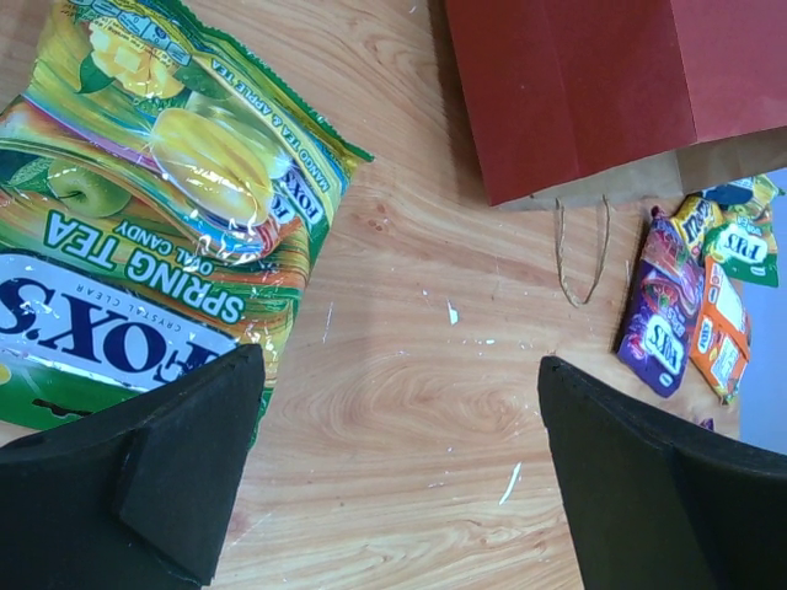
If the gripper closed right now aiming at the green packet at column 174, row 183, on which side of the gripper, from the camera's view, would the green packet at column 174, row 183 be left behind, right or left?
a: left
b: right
a
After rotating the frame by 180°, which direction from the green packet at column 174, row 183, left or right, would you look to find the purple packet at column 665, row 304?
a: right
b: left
b
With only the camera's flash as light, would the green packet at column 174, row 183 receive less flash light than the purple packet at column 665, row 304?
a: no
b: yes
a
